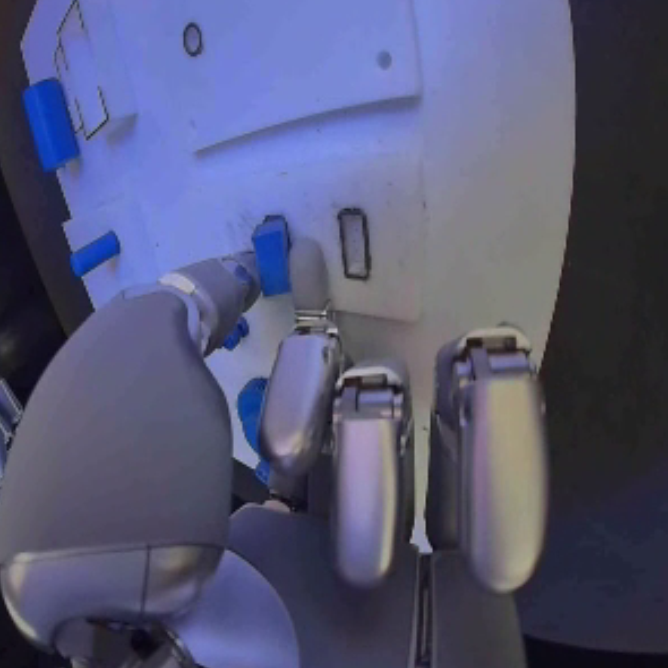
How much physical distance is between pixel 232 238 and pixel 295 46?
0.081 meters

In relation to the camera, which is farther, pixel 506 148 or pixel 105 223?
pixel 105 223

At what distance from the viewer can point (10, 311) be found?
1.892 ft

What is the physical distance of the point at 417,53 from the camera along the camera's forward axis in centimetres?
8.6

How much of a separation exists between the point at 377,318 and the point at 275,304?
2.27 inches

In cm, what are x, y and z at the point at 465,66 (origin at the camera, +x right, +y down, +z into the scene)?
(4.7, -6.8, 8.5)

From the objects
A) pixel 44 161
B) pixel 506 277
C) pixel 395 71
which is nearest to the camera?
pixel 395 71

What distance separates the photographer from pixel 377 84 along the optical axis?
0.301 ft

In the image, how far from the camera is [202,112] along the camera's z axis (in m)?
0.119

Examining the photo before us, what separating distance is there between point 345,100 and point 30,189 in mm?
432

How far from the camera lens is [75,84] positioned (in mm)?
123

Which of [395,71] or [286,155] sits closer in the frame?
[395,71]

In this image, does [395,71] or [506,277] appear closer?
[395,71]

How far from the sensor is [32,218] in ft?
0.945

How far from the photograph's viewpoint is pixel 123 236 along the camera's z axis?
0.180 m

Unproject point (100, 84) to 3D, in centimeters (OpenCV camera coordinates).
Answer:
(-12.2, -11.4, 11.5)

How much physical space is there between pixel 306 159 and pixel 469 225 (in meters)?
0.067

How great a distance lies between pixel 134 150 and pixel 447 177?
177mm

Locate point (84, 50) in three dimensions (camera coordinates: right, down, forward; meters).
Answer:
(-0.135, -0.137, 0.108)

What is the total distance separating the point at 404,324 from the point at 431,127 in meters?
0.068

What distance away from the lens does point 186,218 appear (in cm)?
16.0

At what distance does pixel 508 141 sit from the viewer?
9.0cm

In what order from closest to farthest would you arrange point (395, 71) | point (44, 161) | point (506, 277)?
point (395, 71) → point (506, 277) → point (44, 161)
